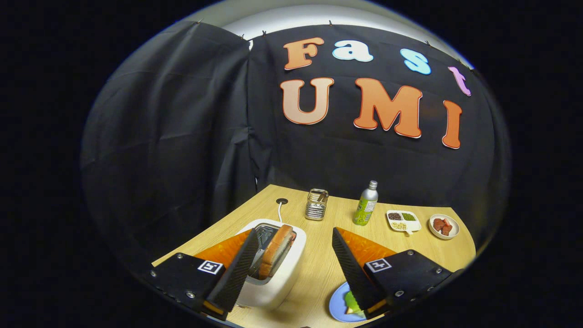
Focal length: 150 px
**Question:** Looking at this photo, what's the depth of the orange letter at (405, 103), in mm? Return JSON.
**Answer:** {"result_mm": 520}

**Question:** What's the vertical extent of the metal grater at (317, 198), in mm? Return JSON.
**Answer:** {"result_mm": 123}

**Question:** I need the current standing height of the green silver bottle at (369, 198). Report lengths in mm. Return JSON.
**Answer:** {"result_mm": 186}

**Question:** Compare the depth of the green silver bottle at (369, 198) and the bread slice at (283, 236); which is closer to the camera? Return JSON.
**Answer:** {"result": "bread slice"}

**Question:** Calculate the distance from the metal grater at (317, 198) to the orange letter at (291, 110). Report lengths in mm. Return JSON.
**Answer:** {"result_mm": 615}

